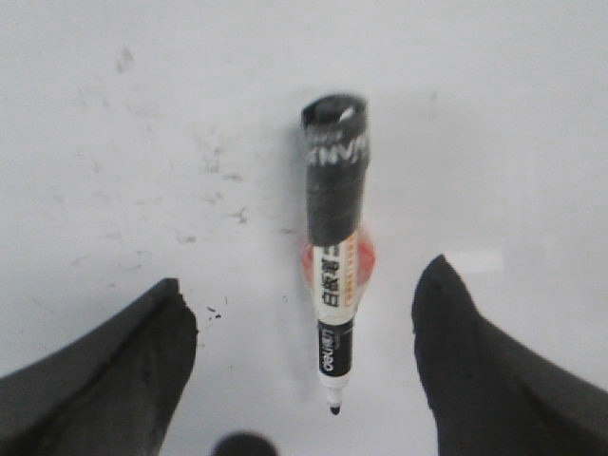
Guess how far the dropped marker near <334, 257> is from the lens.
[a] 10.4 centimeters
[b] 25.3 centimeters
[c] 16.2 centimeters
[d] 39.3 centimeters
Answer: [c]
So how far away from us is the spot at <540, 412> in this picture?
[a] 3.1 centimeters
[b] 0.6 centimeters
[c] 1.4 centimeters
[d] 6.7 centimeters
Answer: [d]
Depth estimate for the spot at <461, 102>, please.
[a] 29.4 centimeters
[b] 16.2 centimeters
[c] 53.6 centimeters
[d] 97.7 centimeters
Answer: [b]
